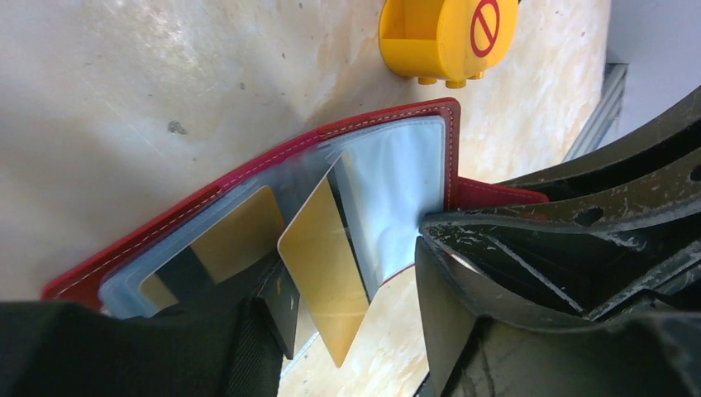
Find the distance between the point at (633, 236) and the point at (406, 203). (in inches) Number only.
3.4
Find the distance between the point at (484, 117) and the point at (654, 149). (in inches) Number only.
5.0
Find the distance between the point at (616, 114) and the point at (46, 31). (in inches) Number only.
23.8
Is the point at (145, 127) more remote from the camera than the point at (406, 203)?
no
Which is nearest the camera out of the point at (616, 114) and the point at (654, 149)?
point at (654, 149)
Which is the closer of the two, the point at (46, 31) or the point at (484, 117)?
point at (46, 31)
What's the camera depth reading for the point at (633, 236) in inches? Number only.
4.6
